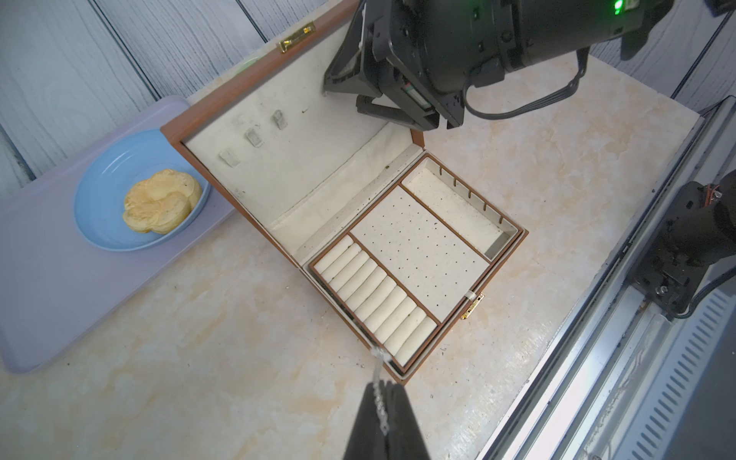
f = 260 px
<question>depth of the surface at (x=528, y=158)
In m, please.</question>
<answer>0.414 m.</answer>
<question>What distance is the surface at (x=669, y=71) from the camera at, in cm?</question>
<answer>I'd say 46.3 cm.</answer>
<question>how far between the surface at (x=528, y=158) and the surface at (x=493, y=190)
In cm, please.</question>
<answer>Approximately 8.4 cm.</answer>
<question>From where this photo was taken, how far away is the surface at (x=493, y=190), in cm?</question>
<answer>It's 39.6 cm away.</answer>
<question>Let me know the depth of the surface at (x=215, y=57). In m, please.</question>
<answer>About 0.483 m.</answer>
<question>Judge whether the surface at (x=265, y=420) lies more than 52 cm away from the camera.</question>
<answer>Nope.</answer>
